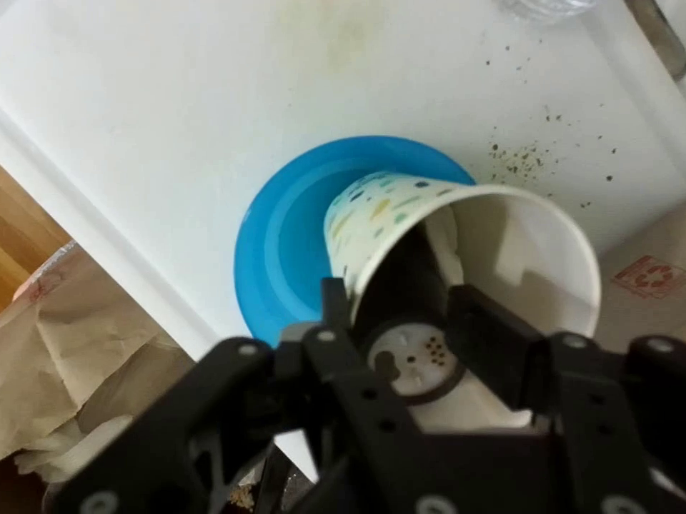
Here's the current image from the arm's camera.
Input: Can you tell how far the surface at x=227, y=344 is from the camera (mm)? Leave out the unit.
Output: 119
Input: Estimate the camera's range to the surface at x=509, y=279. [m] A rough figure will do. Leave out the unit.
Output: 0.20
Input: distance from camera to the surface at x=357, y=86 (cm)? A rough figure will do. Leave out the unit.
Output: 26
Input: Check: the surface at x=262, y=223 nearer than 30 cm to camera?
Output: Yes.
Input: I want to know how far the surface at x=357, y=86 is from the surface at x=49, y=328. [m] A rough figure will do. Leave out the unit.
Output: 0.40
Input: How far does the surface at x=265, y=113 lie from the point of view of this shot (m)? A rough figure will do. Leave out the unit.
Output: 0.26
